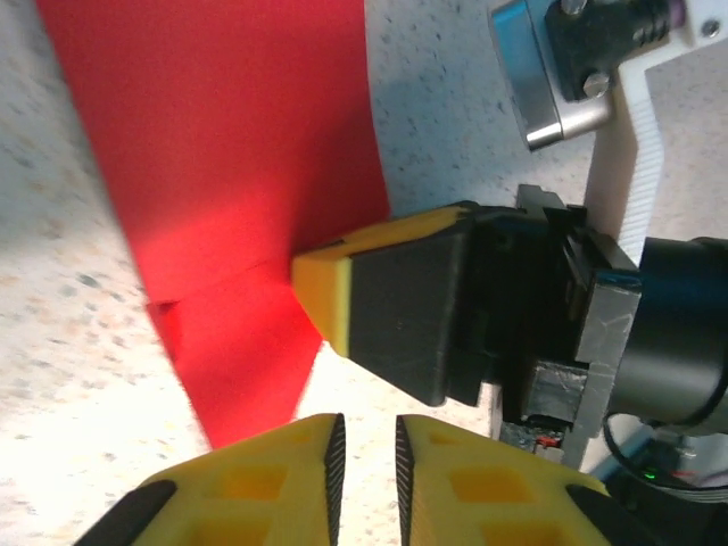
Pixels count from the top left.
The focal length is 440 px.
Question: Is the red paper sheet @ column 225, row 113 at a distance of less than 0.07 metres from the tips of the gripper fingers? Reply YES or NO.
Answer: NO

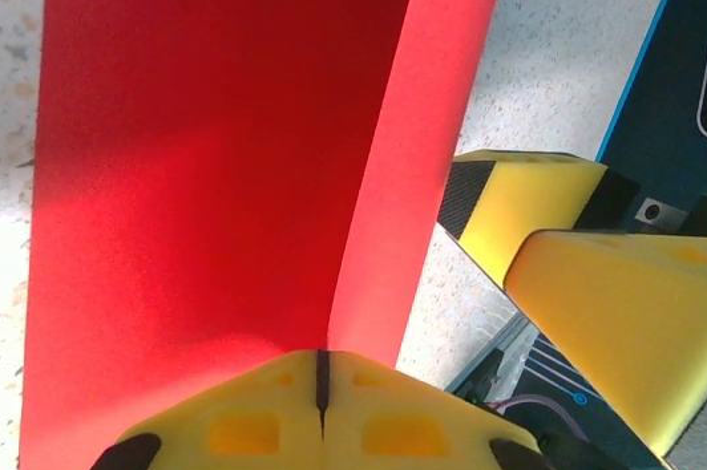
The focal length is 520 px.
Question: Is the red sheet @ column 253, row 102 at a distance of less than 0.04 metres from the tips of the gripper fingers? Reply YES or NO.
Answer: NO

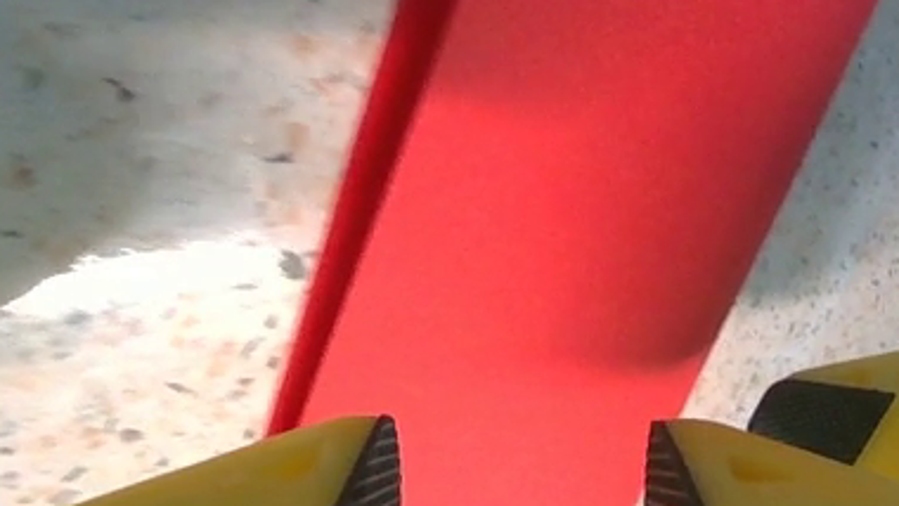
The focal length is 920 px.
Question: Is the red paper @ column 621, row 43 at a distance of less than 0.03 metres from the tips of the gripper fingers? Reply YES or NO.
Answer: NO

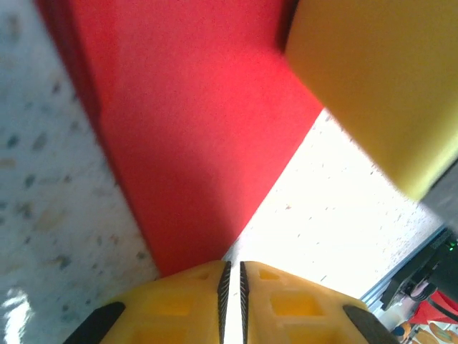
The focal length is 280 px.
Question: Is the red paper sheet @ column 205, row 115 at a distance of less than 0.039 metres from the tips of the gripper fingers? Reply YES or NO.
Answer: NO

